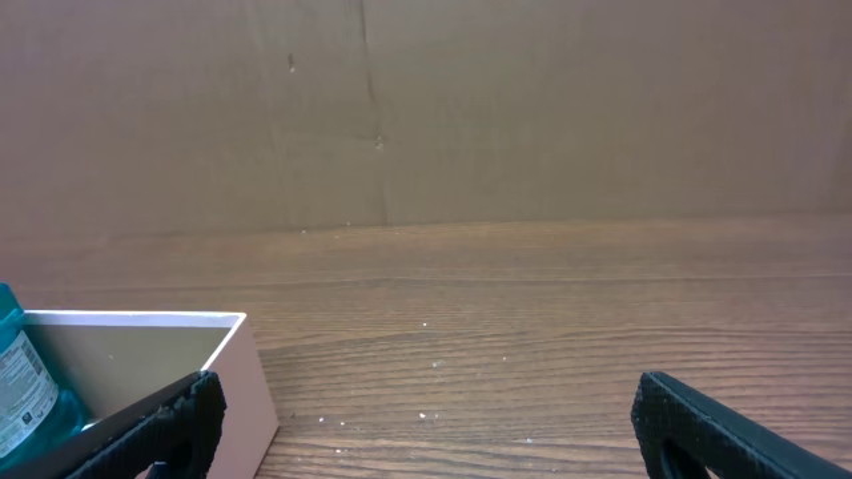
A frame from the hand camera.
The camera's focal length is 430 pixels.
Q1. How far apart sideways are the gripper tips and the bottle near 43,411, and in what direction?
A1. Relative to the jaws, the side-to-side position of the bottle near 43,411 is 25.3 centimeters left.

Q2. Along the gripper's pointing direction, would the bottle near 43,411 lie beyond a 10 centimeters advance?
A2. yes

